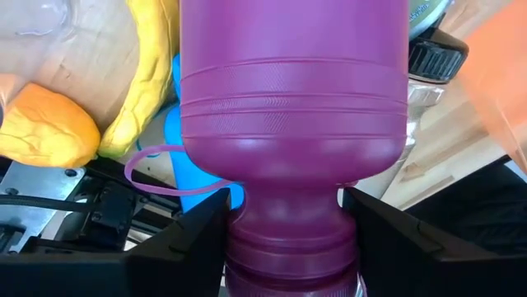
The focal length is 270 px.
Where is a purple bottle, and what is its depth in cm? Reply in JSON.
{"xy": [295, 64], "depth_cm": 6.8}
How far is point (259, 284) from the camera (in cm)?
7.9
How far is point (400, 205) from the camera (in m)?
0.404
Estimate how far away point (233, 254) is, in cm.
8.5
